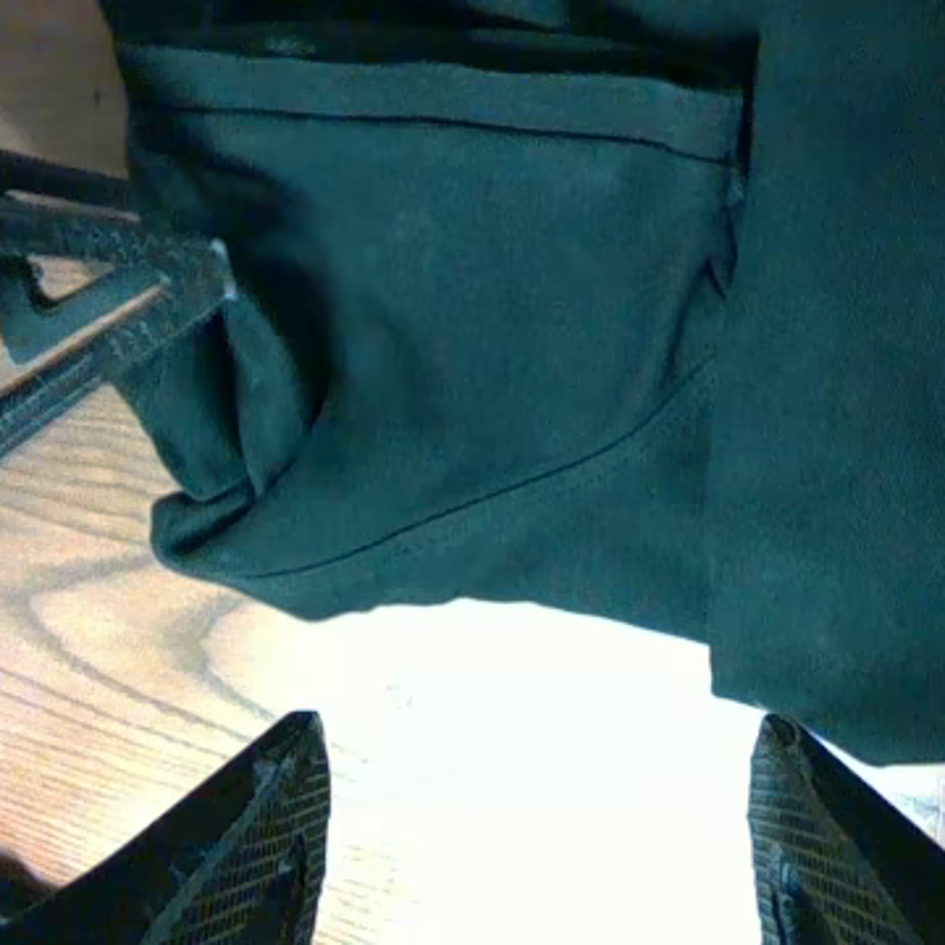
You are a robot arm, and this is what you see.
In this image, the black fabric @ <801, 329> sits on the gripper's right.
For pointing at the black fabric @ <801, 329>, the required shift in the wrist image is up.
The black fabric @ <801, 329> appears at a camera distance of 0.203 metres.
